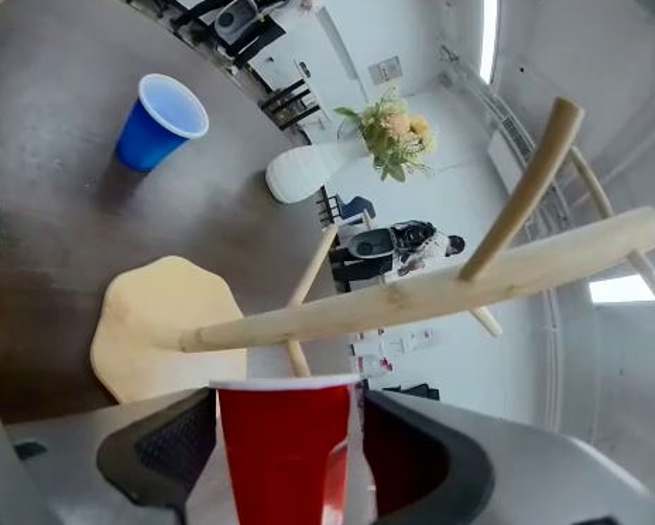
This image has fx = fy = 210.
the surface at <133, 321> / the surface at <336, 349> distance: 0.434 m
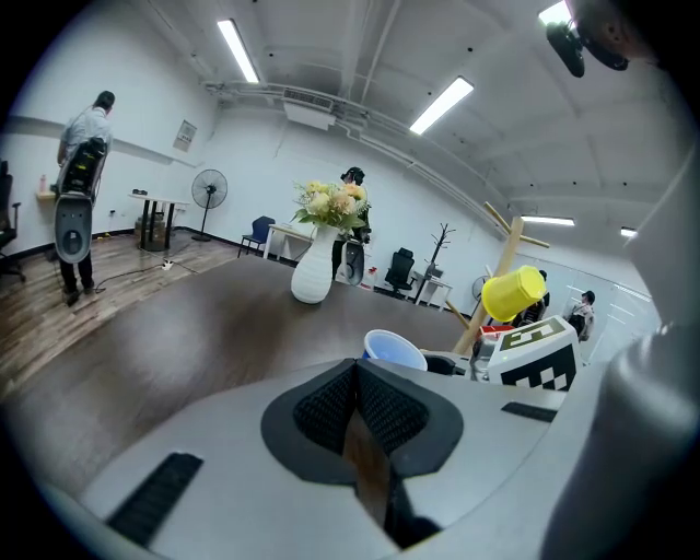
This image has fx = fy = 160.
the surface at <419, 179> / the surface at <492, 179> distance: 1.952 m
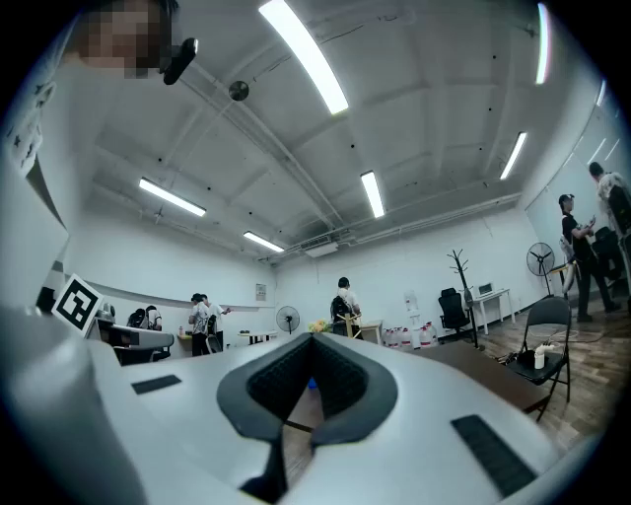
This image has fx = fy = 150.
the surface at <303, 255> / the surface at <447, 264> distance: 4.041 m
